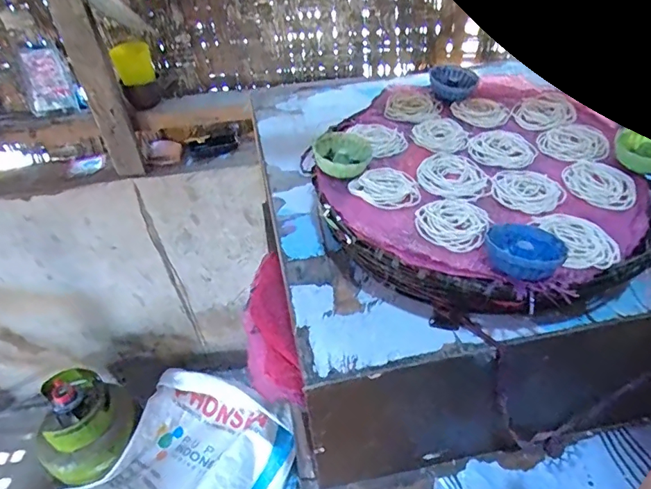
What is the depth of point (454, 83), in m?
0.58
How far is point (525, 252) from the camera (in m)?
0.36
